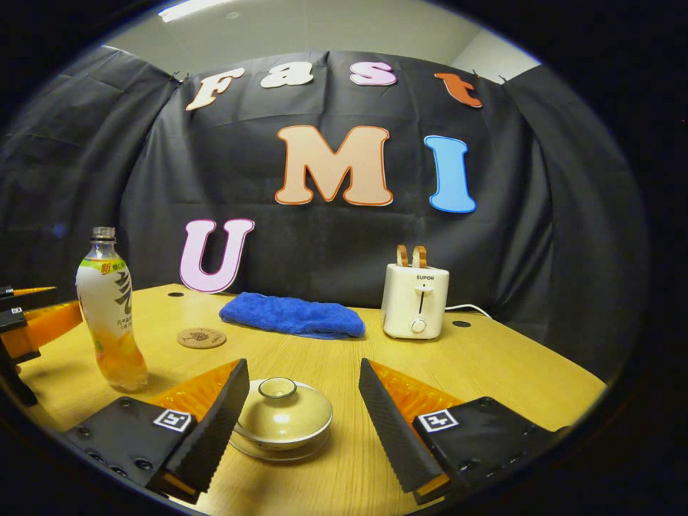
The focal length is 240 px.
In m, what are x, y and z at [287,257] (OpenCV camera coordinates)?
(-0.201, -0.002, 0.792)

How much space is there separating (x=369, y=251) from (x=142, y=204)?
1.177 metres

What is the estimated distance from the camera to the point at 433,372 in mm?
310

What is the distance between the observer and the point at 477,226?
0.666 m

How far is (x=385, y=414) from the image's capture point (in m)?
0.087

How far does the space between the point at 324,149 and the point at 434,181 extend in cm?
40.6

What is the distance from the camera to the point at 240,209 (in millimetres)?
794

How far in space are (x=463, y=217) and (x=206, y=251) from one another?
3.217 feet

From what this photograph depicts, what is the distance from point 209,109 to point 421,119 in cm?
105.2

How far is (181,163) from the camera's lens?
2.659ft

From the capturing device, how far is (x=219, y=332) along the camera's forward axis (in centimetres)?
39.4

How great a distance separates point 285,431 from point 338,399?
150 millimetres

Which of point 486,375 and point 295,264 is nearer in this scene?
point 486,375

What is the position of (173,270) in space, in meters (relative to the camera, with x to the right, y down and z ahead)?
(-0.762, 0.060, 0.823)

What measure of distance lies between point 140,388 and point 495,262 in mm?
923

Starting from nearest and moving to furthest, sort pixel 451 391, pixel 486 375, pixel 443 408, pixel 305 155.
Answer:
pixel 443 408 < pixel 451 391 < pixel 486 375 < pixel 305 155

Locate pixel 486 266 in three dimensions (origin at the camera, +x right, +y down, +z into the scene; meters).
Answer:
(0.481, 0.026, 0.662)

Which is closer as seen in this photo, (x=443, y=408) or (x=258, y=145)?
(x=443, y=408)

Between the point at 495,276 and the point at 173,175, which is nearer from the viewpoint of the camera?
the point at 495,276

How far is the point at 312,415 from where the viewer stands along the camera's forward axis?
126 millimetres

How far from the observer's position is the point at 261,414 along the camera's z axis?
0.373ft

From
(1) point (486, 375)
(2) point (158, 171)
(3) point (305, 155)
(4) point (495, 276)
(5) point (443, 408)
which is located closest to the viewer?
(5) point (443, 408)

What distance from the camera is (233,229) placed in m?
0.797
